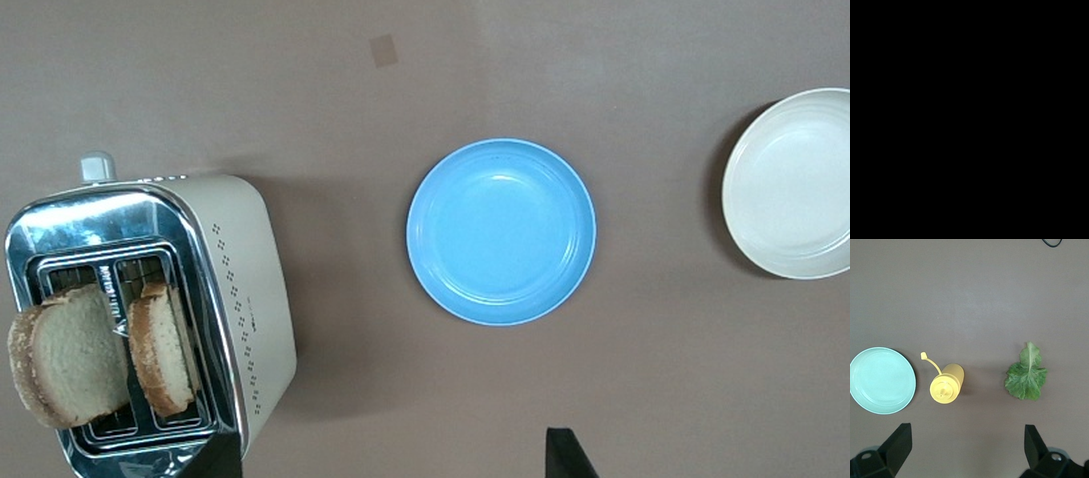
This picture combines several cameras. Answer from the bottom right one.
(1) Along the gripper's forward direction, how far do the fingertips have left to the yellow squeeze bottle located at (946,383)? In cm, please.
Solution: about 23.2 cm
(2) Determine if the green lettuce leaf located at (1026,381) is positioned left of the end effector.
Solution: nope
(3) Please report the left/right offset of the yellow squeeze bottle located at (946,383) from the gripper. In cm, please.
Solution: 6.1 cm left
